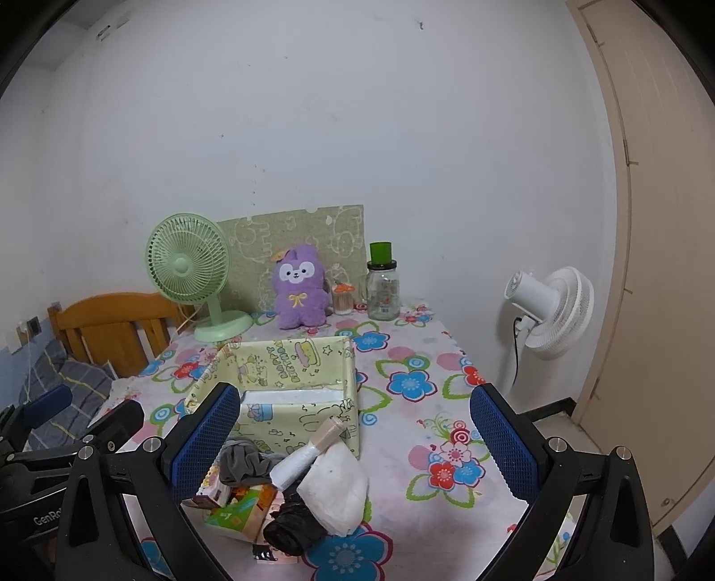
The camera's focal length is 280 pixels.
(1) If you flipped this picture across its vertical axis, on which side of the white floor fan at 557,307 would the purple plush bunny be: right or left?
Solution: Right
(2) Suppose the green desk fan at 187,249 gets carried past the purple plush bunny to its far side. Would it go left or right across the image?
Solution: Right
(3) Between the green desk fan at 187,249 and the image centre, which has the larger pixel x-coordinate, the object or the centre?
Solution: The centre
